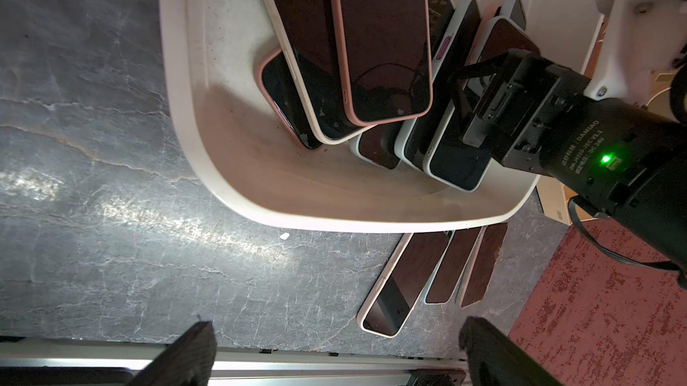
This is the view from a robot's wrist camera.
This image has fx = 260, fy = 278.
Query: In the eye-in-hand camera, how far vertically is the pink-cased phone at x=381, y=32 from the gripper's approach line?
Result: Up by 0.094 m
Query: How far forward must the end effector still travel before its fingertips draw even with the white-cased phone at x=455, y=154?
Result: ~0.173 m
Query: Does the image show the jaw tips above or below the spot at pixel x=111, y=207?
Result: Below
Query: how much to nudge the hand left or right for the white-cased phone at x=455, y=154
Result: Right by 0.111 m
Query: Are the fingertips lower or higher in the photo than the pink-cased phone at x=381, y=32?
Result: Lower
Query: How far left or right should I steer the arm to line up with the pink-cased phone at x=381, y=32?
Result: Right by 0.028 m
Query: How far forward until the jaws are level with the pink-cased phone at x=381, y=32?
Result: ~0.141 m
